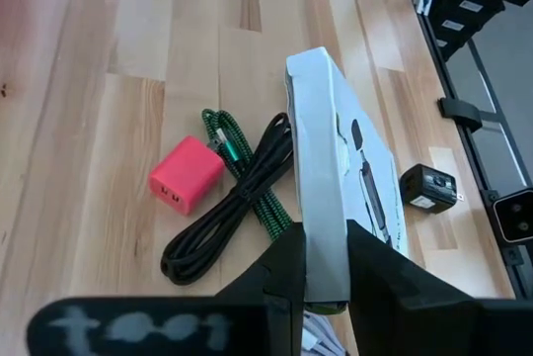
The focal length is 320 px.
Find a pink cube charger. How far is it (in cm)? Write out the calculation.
Pixel: (183, 177)
Edge pixels: (163, 200), (208, 148)
Apparent size = √((208 - 163)² + (200 - 148)²) = 69 px
True size ≈ 4.6 cm
Distance = focal length · true size / apparent size = 320 · 4.6 / 69 = 21.3 cm
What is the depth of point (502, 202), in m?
0.319
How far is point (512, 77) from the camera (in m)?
2.224
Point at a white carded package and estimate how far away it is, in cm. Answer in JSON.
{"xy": [328, 120], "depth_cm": 10.6}
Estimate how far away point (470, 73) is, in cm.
206.9
